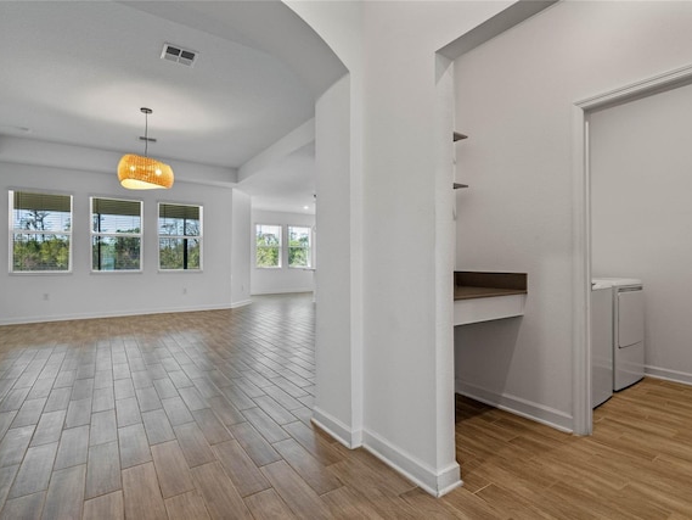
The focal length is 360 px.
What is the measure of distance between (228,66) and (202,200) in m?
4.64

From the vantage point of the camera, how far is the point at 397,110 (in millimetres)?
1919

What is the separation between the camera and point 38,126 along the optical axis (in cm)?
532

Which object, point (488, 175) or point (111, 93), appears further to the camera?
point (111, 93)

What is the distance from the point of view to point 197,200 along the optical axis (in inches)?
307

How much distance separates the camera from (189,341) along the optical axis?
4.82 m

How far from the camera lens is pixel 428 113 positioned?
1728 millimetres

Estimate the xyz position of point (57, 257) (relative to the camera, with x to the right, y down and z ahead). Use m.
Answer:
(-5.02, -0.04, 6.53)

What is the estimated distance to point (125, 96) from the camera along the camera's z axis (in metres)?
4.33

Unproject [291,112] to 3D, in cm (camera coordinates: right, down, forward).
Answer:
(-71, -194, 483)

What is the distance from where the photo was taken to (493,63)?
2.75 metres

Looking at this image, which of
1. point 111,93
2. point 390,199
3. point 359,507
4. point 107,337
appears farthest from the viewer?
point 107,337

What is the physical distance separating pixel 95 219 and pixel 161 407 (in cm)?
556

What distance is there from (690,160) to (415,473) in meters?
3.59

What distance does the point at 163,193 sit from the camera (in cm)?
738

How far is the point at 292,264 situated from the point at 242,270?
10.9ft

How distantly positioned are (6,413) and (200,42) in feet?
10.6

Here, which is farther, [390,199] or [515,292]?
[515,292]

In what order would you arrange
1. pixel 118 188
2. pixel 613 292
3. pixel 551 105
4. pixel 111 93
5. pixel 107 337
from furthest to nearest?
pixel 118 188 → pixel 107 337 → pixel 111 93 → pixel 613 292 → pixel 551 105

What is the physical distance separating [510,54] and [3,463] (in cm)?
403

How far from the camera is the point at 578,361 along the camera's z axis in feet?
7.22

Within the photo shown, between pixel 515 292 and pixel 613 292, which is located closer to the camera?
pixel 515 292

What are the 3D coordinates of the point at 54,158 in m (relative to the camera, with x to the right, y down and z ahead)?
(-4.78, -1.66, 6.15)
